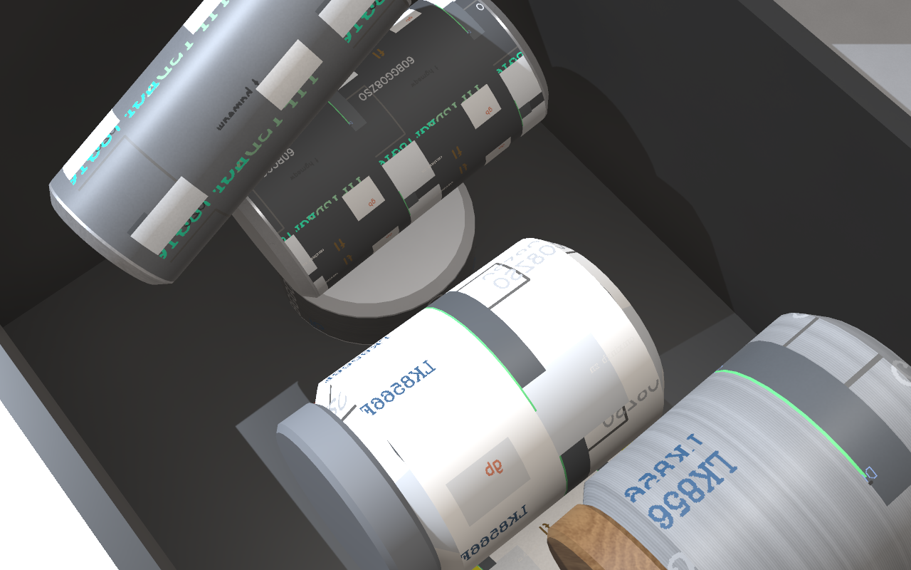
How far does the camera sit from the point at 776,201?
0.471m

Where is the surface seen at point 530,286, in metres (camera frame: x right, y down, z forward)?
(0.023, 0.000, 0.406)

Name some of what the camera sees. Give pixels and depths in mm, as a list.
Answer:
- can (396, 140): 474 mm

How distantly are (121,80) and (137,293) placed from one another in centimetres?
10.6

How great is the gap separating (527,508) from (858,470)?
99 mm

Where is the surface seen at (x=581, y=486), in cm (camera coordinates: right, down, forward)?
(4.5, 7.2, 46.7)

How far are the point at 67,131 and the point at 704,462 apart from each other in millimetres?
272

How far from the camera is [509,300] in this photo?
15.91 inches

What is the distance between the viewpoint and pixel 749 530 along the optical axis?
0.356m

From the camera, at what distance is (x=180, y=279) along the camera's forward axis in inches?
22.22

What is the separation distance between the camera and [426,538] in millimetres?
385

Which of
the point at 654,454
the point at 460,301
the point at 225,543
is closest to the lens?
the point at 654,454

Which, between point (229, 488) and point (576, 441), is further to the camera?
point (229, 488)

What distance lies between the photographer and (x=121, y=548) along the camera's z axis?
0.340 m

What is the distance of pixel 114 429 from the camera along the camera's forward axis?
0.534 meters

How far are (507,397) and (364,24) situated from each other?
0.134m

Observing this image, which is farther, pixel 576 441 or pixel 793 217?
pixel 793 217

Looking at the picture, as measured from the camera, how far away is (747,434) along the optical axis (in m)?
0.370
